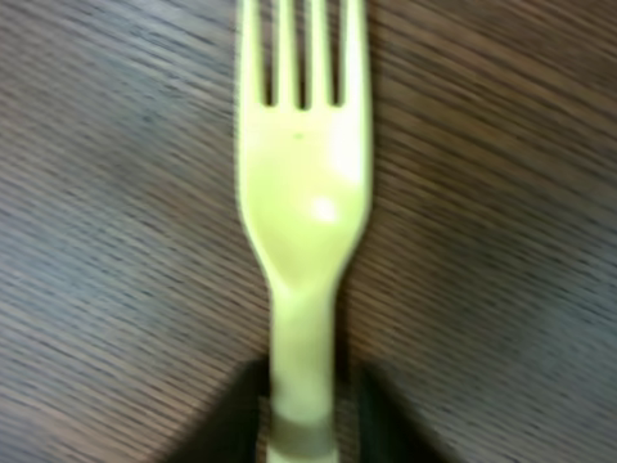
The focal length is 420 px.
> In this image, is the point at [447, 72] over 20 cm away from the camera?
No
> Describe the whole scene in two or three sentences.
A pale yellow-green fork lies on a dark brown surface with a wood-like grain. Its tines point toward the top of the picture and its handle runs down to the bottom edge. Dark, blurry shapes, probably the gripper's fingers, are on either side of the handle near the bottom.
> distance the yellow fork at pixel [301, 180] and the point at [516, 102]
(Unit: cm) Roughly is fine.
5 cm
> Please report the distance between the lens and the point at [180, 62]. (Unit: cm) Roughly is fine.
8 cm
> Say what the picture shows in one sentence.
The picture shows a light yellow-green fork on a brown wood-grain surface, with dark blurry shapes beside its handle at the bottom.
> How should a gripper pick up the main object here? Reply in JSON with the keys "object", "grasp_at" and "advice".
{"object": "fork", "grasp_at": "the narrow handle", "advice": "Close on the two sides of the handle with a gentle grip, and keep clear of the tines."}
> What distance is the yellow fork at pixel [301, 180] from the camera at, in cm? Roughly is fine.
8 cm
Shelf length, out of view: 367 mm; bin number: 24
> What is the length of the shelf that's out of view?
367 mm
